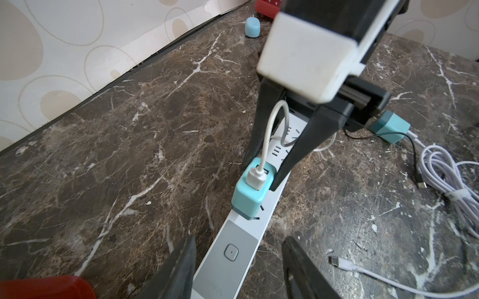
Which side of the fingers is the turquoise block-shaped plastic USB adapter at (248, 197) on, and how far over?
right: 0.009 meters
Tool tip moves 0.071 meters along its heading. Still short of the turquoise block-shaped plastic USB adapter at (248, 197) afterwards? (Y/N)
N
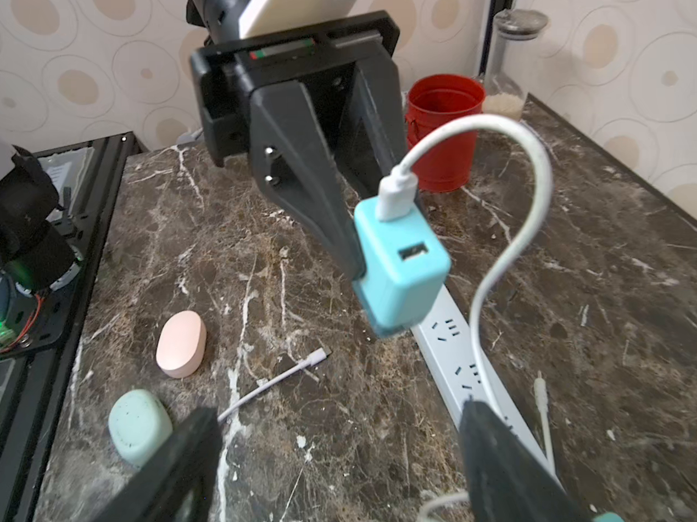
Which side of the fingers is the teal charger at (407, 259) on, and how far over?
right: 0.025 meters
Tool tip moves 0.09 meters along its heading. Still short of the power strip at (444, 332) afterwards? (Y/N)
Y
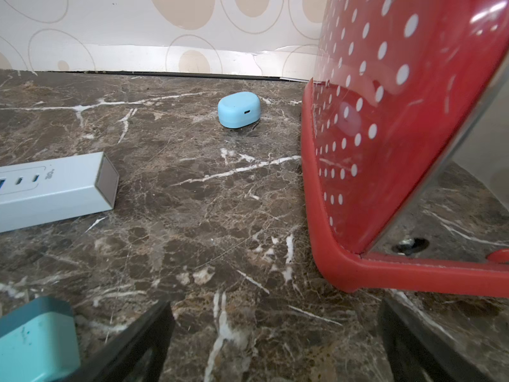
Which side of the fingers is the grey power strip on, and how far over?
left: 0.189 meters
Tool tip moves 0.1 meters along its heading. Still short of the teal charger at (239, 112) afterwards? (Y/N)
Y
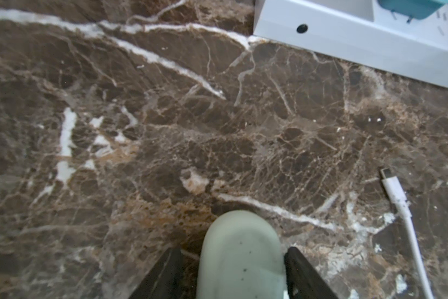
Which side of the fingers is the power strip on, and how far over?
right: 0.151 meters
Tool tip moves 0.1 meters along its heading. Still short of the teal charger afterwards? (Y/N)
N
